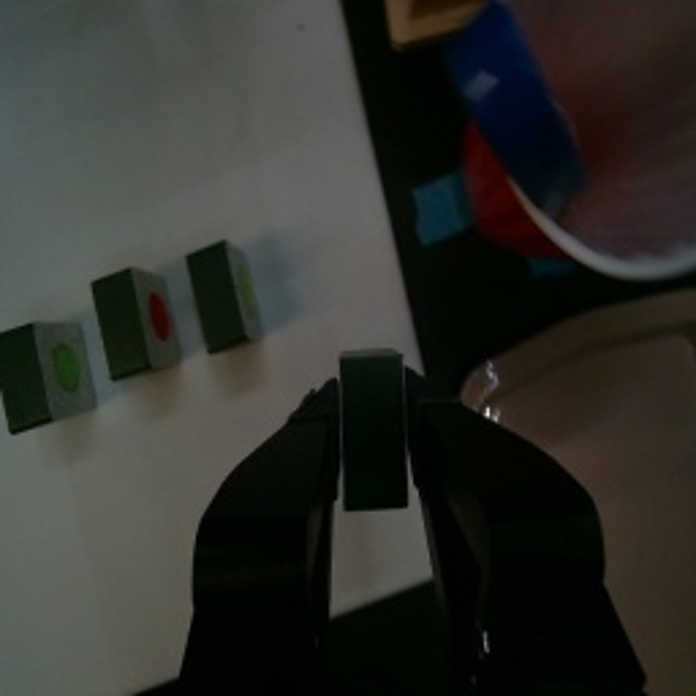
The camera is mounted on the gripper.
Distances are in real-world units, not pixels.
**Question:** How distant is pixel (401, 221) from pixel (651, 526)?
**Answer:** I'd say 19.8 cm.

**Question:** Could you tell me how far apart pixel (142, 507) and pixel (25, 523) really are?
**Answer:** About 6.9 cm.

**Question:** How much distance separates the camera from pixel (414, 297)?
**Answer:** 24.3 cm or so.

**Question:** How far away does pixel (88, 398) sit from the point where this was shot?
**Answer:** The camera is 24.0 cm from pixel (88, 398).

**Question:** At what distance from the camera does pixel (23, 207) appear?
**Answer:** The depth is 24.2 cm.

